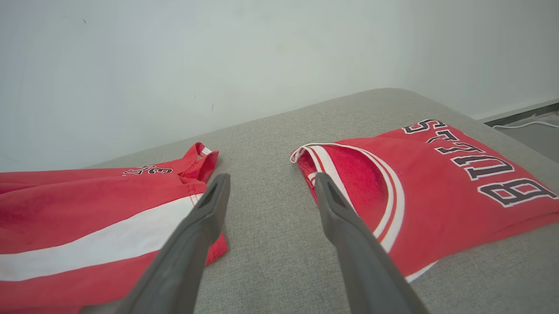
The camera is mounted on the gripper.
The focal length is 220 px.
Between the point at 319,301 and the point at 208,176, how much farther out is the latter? 12.4 cm
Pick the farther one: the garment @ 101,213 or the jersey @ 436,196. the garment
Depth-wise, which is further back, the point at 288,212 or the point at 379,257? the point at 288,212
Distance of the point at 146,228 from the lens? 21.4 cm
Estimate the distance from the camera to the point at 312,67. 53.4 cm
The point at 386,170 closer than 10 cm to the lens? nope
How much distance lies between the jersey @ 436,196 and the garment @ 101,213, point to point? 32.6 cm
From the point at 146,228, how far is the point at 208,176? 9.1 cm
